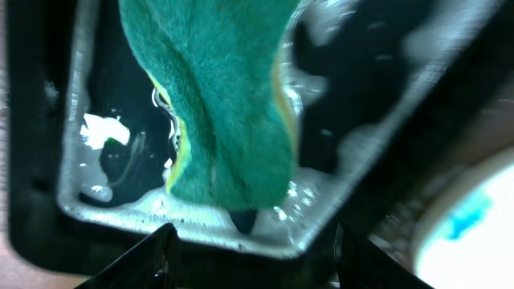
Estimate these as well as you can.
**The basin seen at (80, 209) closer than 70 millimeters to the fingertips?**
no

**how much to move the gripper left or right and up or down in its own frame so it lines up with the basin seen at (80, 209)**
left: 114 millimeters / down: 39 millimeters

